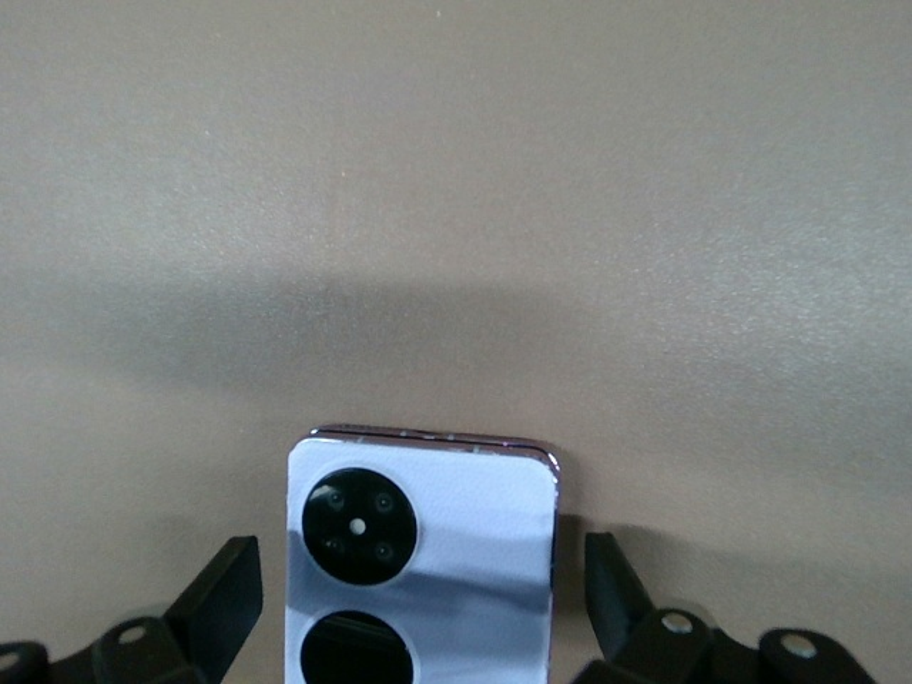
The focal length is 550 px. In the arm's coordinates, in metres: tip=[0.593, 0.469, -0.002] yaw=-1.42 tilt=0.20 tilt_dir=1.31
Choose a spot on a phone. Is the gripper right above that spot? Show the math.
Phone: at (422, 530)
Where the gripper would land: (423, 544)
Error right in the picture: about 0.005 m
Error up in the picture: about 0.012 m
Picture right, in the arm's axes = (cos(yaw), sin(yaw)) = (cos(-1.42), sin(-1.42)) = (0.150, -0.989)
Picture up, in the arm's axes = (-sin(yaw), cos(yaw)) = (0.989, 0.150)
Move = error right * picture right + error up * picture up = 0.005 * (0.150, -0.989) + 0.012 * (0.989, 0.150) = (0.013, -0.003) m
Goal = tip + move = (0.593, 0.469) + (0.013, -0.003) = (0.606, 0.466) m
Distance to move = sqrt(0.013^2 + (-0.003)^2) = 0.013 m
Lined up (within 0.02 m)? 0.013 < 0.02, so yes
